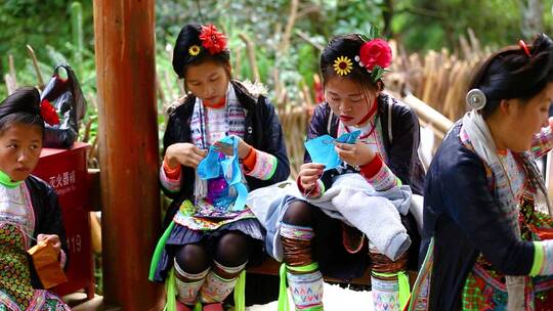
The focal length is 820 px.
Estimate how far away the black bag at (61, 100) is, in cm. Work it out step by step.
Endpoints: (61, 63), (66, 148)
Actual span ≈ 40.2 cm
Span in the image = √((66 − 61)² + (148 − 63)²) = 85 px
Depth = focal length × actual span ÷ span in the image = 820 × 40.2 ÷ 85 = 387.8 cm
